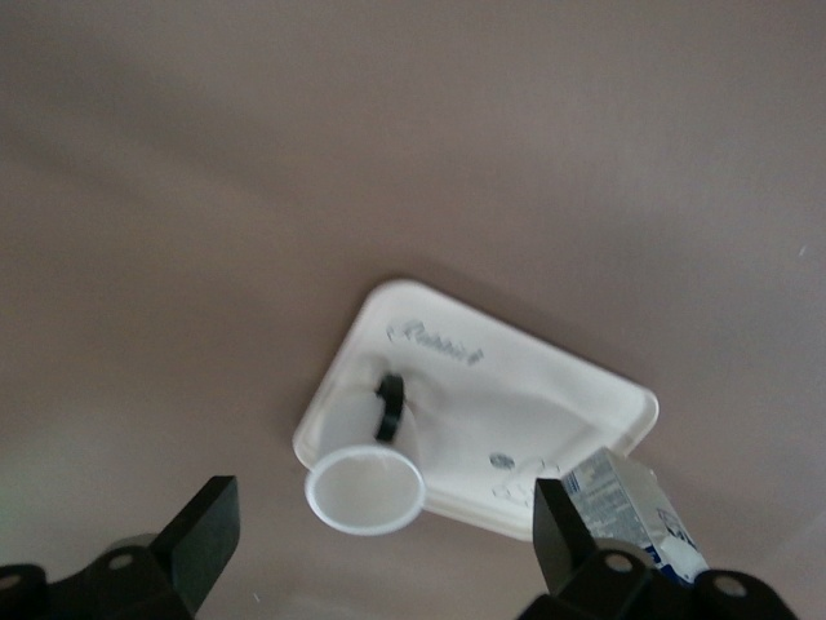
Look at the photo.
Input: Left or right: which way must the jaws travel to line up with the white cup @ (x=365, y=483)? Use a full sentence.
Output: With the gripper as reference, the white cup @ (x=365, y=483) sits to the left.
Input: How far forward of the tool tip is the white cup @ (x=365, y=483), along the tool axis? Use a full sentence.
Output: The remaining forward travel before the fingers are even with the white cup @ (x=365, y=483) is 268 mm.
